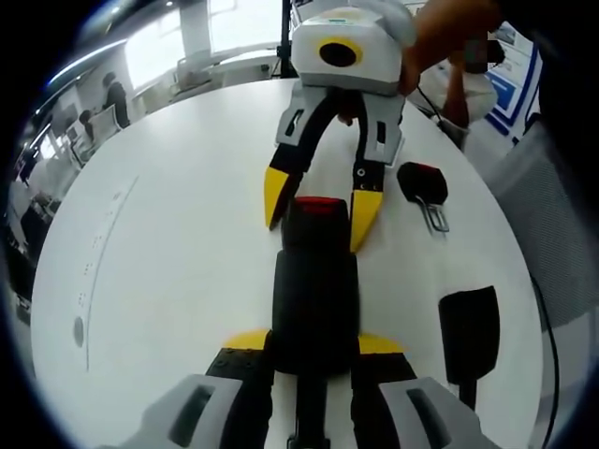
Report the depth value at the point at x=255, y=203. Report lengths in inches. Close to 7.4 inches.
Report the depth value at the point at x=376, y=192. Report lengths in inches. Close to 5.3 inches.
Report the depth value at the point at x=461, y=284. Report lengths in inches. Close to 5.7 inches.
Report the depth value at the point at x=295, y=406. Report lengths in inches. Close to 3.9 inches.
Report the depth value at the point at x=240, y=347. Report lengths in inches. Close to 3.4 inches.
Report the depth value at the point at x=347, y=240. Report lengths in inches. Close to 5.6 inches.
